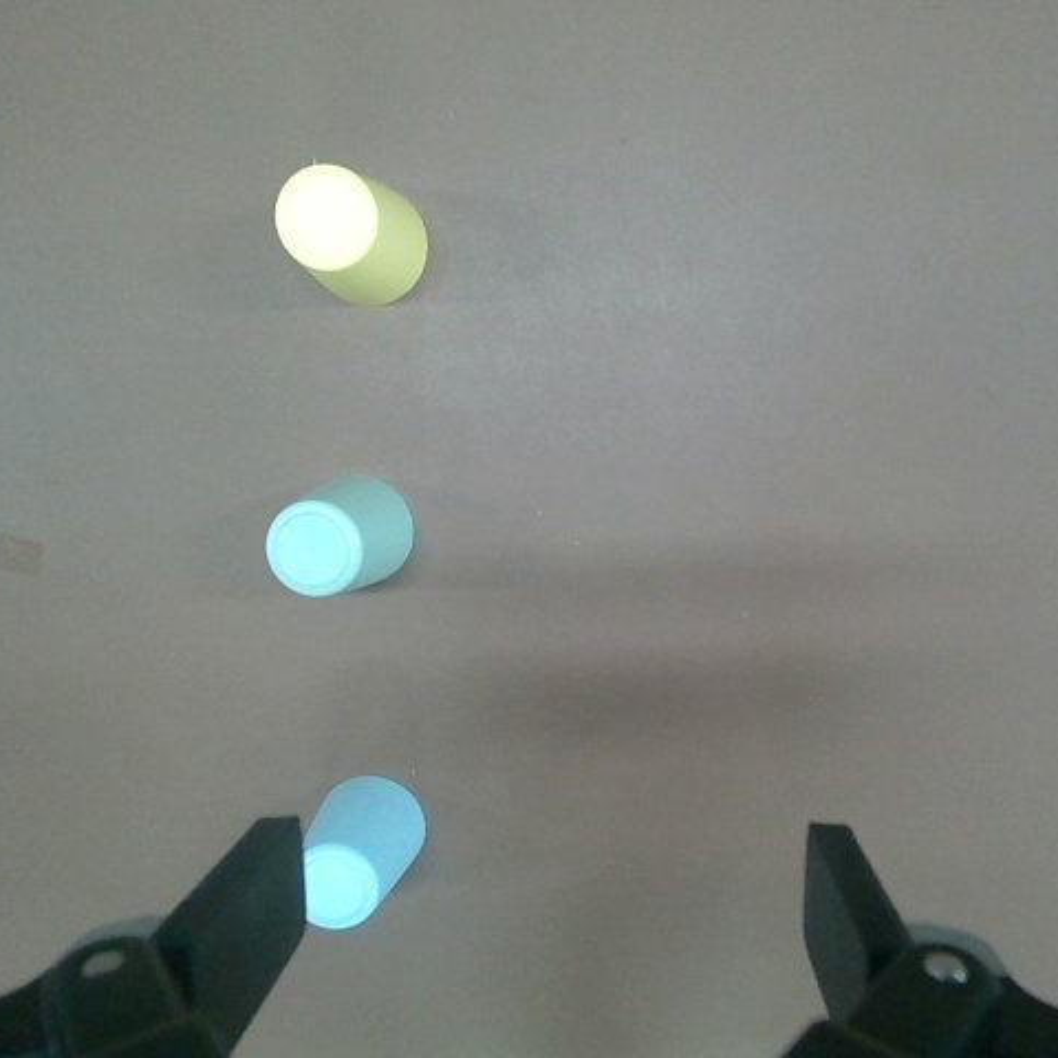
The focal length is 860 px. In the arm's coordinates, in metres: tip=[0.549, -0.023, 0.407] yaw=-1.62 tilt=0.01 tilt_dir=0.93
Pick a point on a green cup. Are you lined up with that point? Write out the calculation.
Green cup: pixel (338, 541)
Going straight down, the gripper lands at: (604, 554)
Gap right in the image ≈ -0.149 m
Gap up in the image ≈ 0.022 m
Image right, in the arm's axes = (cos(yaw), sin(yaw)) = (cos(-1.62), sin(-1.62)) = (-0.049, -0.999)
Image up, in the arm's axes = (-sin(yaw), cos(yaw)) = (0.999, -0.049)
Move = gap right × image right + gap up × image up = -0.149 × (-0.049, -0.999) + 0.022 × (0.999, -0.049) = (0.029, 0.148) m
Goal = tip + move = (0.549, -0.023) + (0.029, 0.148) = (0.578, 0.125) m
Distance to move = √(0.029² + 0.148²) = 0.151 m
Lined up (within 0.02 m)? 0.151 ≥ 0.02, so no
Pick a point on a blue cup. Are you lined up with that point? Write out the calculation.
Blue cup: pixel (360, 854)
Going straight down, the gripper lands at: (604, 554)
Gap right in the image ≈ -0.149 m
Gap up in the image ≈ -0.171 m
Image right, in the arm's axes = (cos(yaw), sin(yaw)) = (cos(-1.62), sin(-1.62)) = (-0.049, -0.999)
Image up, in the arm's axes = (-sin(yaw), cos(yaw)) = (0.999, -0.049)
Move = gap right × image right + gap up × image up = -0.149 × (-0.049, -0.999) + (-0.171) × (0.999, -0.049) = (-0.164, 0.157) m
Goal = tip + move = (0.549, -0.023) + (-0.164, 0.157) = (0.385, 0.134) m
Distance to move = √((-0.164)² + 0.157²) = 0.227 m
Lined up (within 0.02 m)? 0.227 ≥ 0.02, so no
